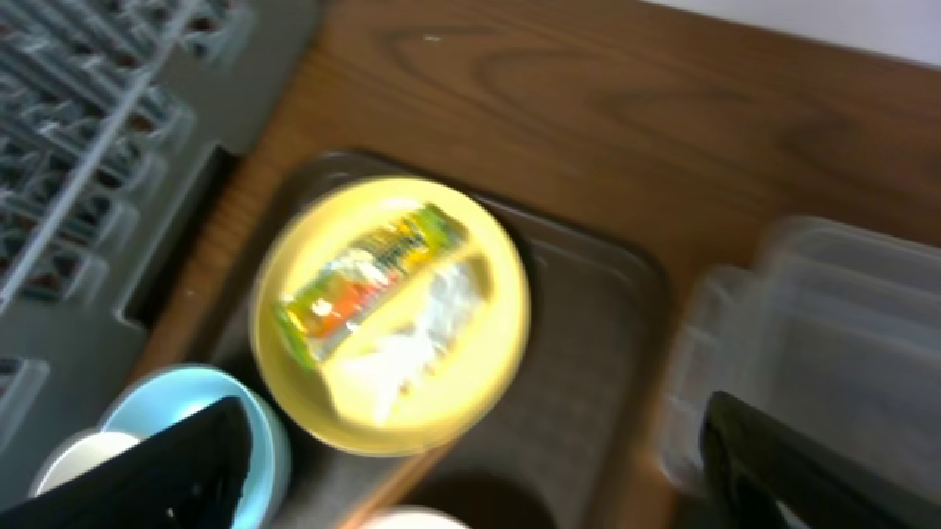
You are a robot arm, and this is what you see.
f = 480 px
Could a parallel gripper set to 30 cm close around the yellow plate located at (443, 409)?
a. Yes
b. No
a
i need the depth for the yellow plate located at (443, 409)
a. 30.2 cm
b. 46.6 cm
a
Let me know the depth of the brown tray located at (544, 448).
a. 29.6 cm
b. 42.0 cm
a
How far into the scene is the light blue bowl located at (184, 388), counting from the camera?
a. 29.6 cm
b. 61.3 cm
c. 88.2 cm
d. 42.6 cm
a
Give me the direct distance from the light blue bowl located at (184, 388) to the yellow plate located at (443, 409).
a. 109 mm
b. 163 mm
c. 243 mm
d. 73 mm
b
